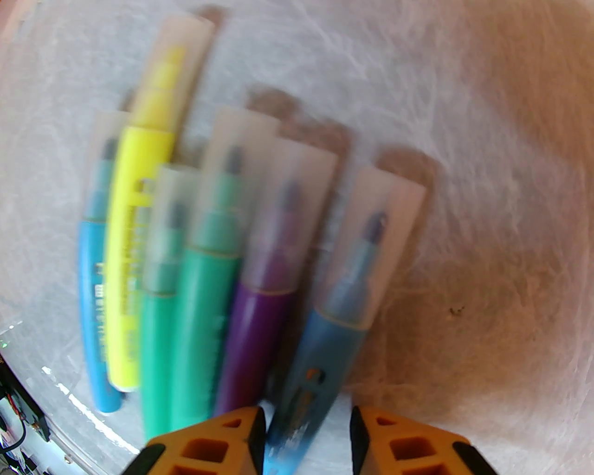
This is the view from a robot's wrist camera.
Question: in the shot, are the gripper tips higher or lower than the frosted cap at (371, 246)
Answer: lower

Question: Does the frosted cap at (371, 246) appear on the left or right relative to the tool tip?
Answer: right

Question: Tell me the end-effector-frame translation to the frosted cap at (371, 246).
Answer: 0.01 m to the right, 0.05 m up and 0.01 m forward

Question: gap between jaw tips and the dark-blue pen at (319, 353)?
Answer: about 0.03 m

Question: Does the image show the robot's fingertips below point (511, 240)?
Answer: yes

